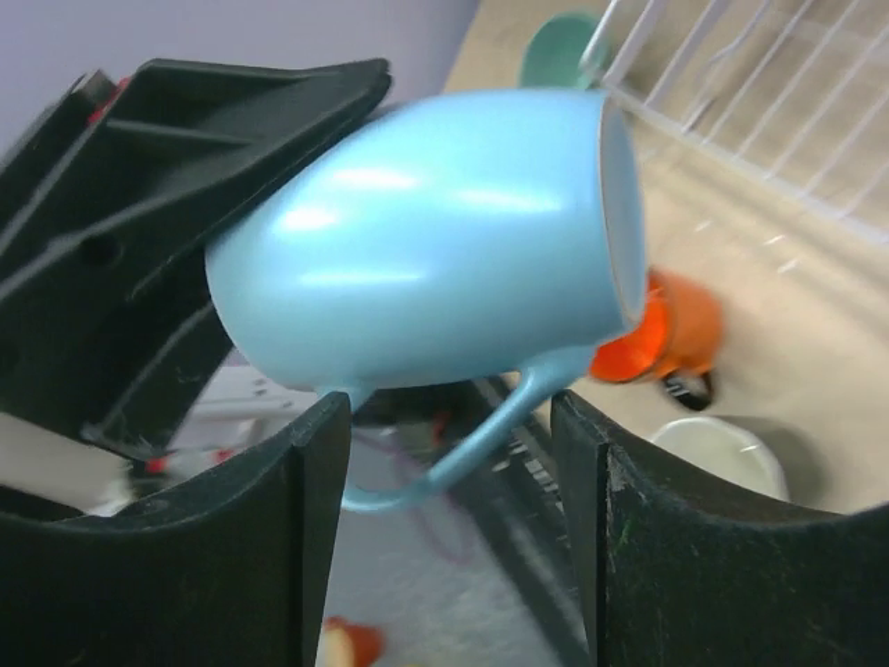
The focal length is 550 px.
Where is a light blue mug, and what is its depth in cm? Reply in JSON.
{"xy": [461, 242], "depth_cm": 11.7}
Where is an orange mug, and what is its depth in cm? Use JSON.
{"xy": [674, 343], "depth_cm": 35.3}
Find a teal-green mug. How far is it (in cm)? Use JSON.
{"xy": [550, 63], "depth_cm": 50.6}
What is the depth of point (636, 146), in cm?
47.2
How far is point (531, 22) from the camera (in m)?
0.580
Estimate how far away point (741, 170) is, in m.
0.404
